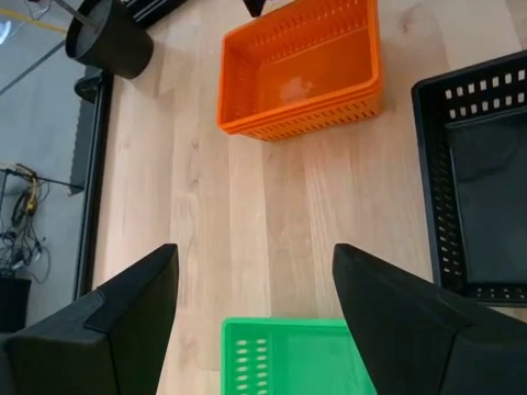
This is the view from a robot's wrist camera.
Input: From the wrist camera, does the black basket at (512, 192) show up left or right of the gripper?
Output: right
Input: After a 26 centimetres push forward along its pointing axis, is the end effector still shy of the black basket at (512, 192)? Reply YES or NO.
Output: NO
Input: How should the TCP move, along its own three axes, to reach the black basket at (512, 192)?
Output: right by 19.7 centimetres; down by 2.6 centimetres; forward by 14.4 centimetres
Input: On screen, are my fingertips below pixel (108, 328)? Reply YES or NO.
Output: NO
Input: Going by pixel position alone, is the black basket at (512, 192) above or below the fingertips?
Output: above
